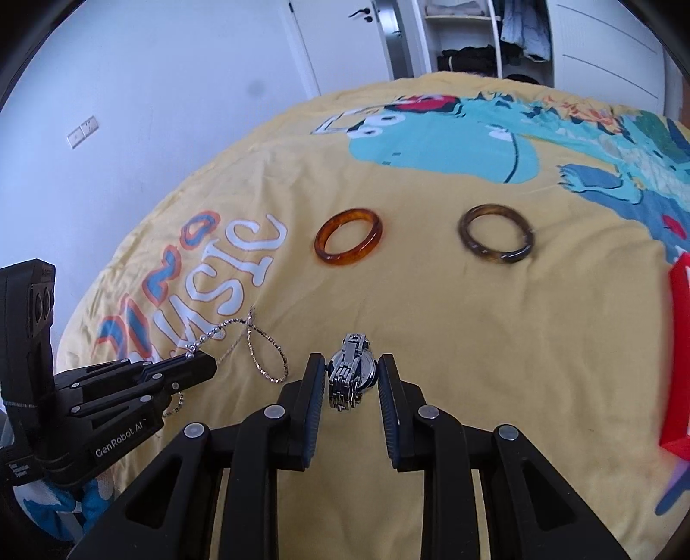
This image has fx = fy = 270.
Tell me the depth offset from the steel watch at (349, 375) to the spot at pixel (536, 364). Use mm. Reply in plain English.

The depth of the spot at pixel (536, 364) exceeds that of the steel watch at (349, 375) by 40 mm.

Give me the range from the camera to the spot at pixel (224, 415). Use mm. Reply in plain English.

In camera coordinates, the spot at pixel (224, 415) has a depth of 181 mm.

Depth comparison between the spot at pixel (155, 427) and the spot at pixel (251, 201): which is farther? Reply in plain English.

Between the spot at pixel (251, 201) and the spot at pixel (155, 427), the one that lies farther from the camera is the spot at pixel (251, 201).

